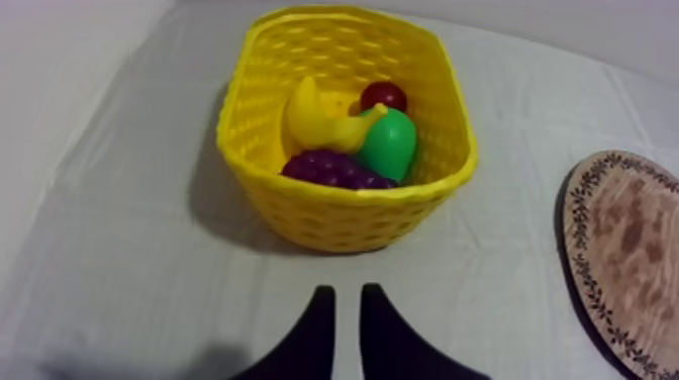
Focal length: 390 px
Input: Taking 18 cm as the threshold, is the spot at pixel column 184, row 183 beyond it from the camera?
Output: yes
Input: What's the depth of the spot at pixel column 506, row 134 in this frame?
Output: about 39.3 cm
Input: If I'm looking through this camera, how far away is the spot at pixel column 529, row 178?
Output: about 36.0 cm
Input: Could you figure out which of the spot at pixel column 190, row 104 and the spot at pixel column 558, row 186 is farther away?
Output: the spot at pixel column 190, row 104
Input: Give me the range from the camera to the spot at pixel column 538, row 243.
Output: about 31.9 cm
Input: how far is the spot at pixel column 190, row 104 from the spot at pixel column 506, row 134 in real life
Output: about 35.3 cm
Input: How far back from the lens is the spot at pixel column 593, row 126?
Output: about 40.4 cm
Input: I'd like to know the distance between the spot at pixel column 558, row 186 and the spot at pixel column 184, row 183.
Output: about 37.0 cm
